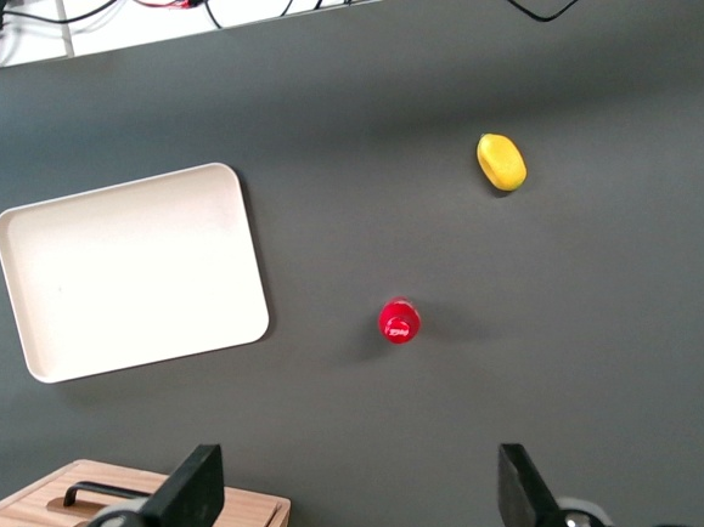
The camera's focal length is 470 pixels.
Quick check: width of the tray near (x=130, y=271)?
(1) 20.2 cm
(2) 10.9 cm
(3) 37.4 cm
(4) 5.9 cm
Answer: 3
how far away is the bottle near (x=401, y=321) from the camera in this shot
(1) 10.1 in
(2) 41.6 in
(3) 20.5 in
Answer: 3
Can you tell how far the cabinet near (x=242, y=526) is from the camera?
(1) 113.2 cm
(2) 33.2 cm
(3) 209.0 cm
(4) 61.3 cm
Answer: 4
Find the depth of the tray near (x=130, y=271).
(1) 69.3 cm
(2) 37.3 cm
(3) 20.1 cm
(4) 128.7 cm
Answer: 1
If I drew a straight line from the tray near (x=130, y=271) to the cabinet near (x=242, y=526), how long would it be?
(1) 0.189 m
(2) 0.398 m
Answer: 2
